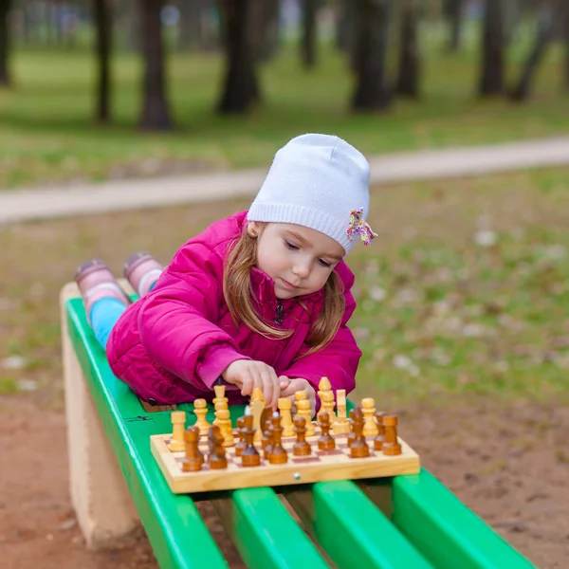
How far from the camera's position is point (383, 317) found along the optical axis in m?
6.82

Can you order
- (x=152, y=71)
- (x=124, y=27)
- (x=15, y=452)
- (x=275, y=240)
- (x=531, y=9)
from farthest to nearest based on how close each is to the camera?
(x=124, y=27)
(x=531, y=9)
(x=152, y=71)
(x=15, y=452)
(x=275, y=240)

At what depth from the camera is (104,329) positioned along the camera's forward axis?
11.7 feet

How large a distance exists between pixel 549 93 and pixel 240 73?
8158 millimetres

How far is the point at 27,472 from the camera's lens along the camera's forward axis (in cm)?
459

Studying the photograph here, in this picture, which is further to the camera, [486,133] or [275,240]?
[486,133]

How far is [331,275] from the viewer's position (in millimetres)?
3260

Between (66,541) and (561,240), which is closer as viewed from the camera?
(66,541)

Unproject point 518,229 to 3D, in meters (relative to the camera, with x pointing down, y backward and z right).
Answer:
(-0.49, -9.25, 2.05)

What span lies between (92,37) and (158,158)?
56.8 metres

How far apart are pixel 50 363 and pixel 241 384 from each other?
11.2ft

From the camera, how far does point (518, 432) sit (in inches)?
195

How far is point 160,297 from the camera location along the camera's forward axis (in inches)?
121

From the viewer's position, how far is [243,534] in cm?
233

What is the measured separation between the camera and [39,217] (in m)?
9.95

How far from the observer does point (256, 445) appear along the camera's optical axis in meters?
2.59

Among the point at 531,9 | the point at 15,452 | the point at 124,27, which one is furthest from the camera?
the point at 124,27

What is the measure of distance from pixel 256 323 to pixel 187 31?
4865cm

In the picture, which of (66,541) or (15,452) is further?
(15,452)

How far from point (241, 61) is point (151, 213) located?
37.2ft

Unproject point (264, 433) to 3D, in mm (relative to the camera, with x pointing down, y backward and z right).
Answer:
(357, -2516, -49)

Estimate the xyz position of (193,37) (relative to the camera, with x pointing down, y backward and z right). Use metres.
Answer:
(-11.99, -51.16, -4.40)

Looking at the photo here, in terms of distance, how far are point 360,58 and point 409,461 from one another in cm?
1926
